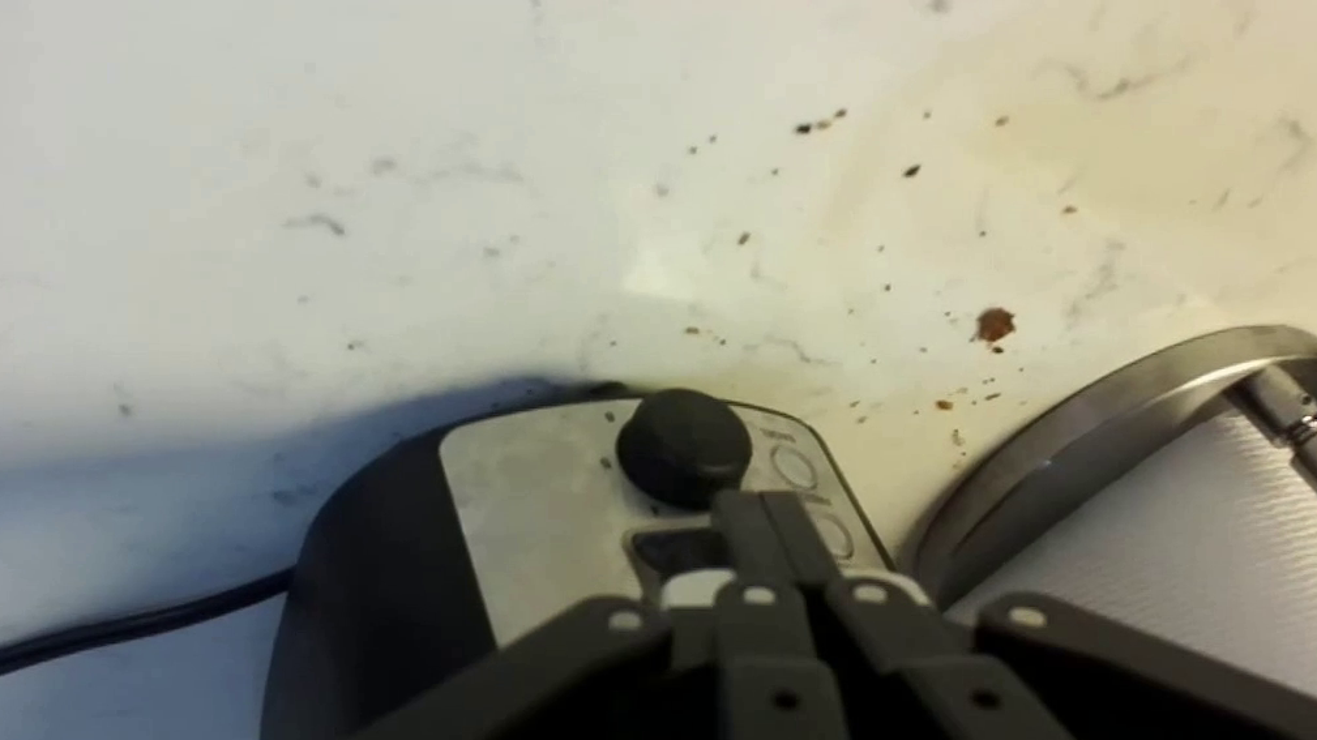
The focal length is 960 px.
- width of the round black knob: 2.8 cm
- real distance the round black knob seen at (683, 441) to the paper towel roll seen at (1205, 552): 20.2 cm
